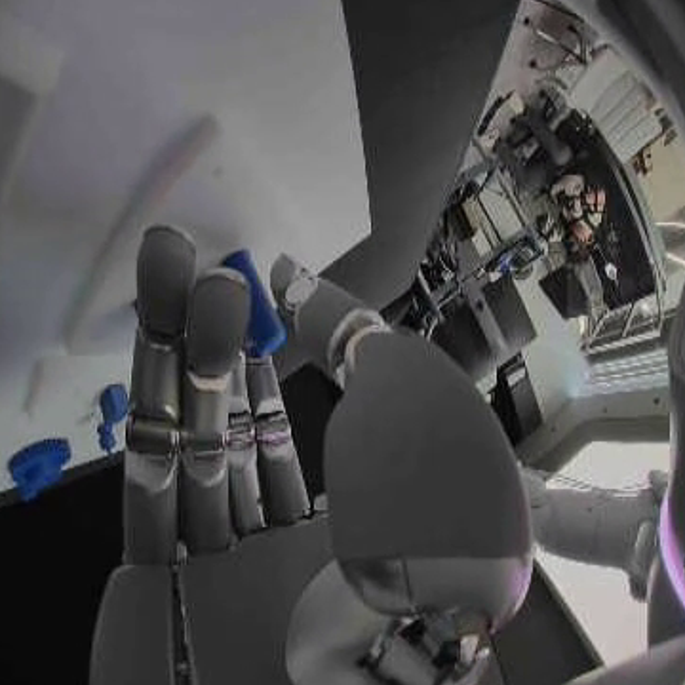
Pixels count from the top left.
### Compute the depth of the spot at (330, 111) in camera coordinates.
I'd say 8.8 centimeters.

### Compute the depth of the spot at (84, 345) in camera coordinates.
I'd say 8.5 centimeters.

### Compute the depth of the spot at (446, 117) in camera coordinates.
I'd say 13.5 centimeters.

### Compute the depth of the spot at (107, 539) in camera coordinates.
I'd say 42.7 centimeters.

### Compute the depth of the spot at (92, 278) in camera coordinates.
I'd say 6.7 centimeters.

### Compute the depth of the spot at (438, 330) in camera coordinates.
I'd say 132.6 centimeters.

